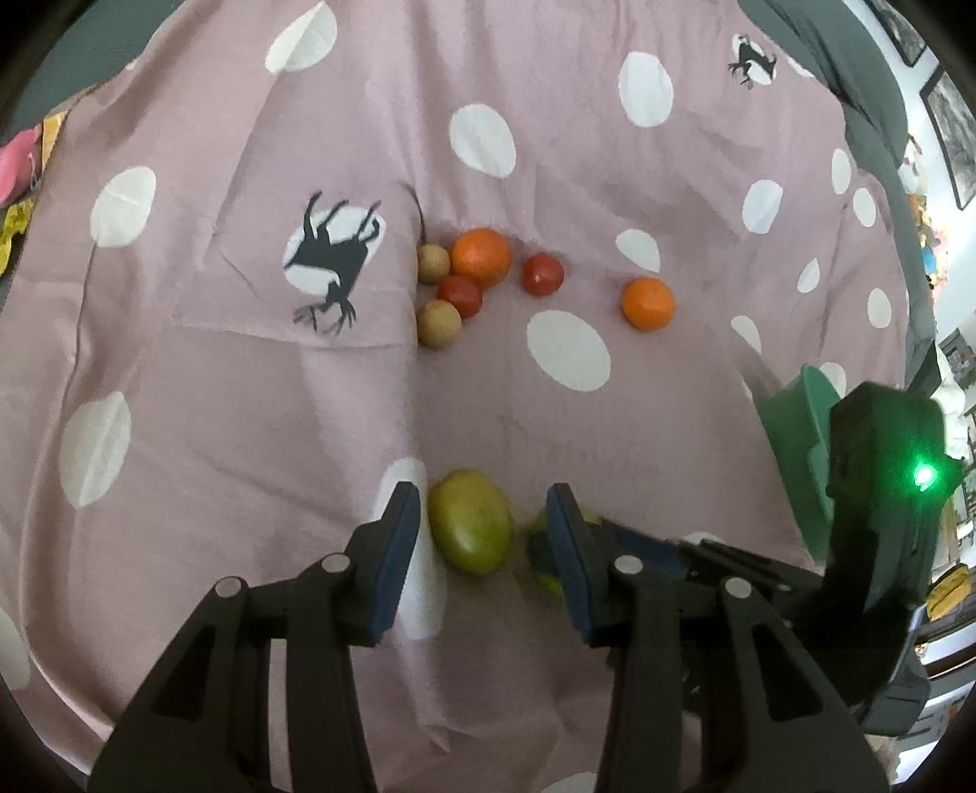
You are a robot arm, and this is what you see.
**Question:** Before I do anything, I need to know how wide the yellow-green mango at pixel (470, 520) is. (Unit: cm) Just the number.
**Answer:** 3.4

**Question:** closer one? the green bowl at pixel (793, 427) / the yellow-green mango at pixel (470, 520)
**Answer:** yellow-green mango

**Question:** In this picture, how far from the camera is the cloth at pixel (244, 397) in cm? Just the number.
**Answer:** 15.8

